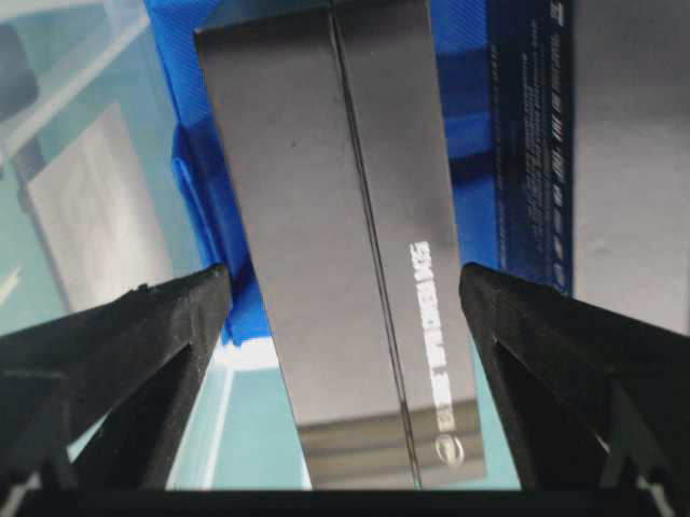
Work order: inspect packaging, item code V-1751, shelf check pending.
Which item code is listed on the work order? V-1751
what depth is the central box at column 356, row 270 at about 171 millimetres
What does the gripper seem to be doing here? It seems to be reaching down to pick up a dark box from a pile of items.
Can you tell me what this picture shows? Two black gripper fingers are on either side of a long dark box with white print, which lies on blue fabric among other items.
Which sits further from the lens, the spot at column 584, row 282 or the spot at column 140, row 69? the spot at column 140, row 69
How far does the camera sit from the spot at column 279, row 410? about 254 millimetres
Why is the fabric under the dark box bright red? It's actually blue.
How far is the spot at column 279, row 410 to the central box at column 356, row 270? about 102 millimetres
